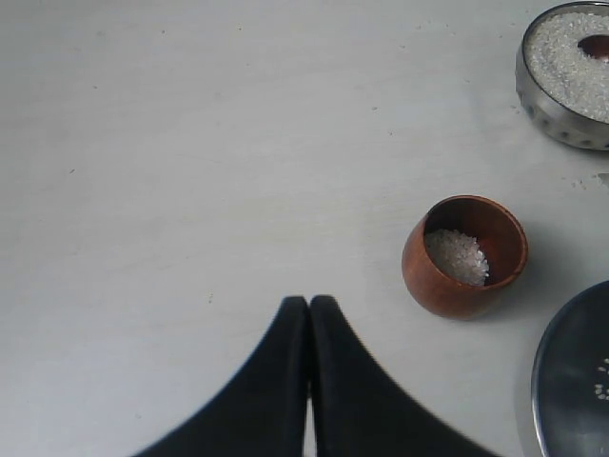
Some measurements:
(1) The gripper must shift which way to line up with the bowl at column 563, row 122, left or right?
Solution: right
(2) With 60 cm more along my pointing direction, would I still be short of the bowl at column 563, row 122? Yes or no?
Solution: no
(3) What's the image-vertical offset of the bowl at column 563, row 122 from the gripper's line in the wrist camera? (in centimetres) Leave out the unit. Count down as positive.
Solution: -0.3
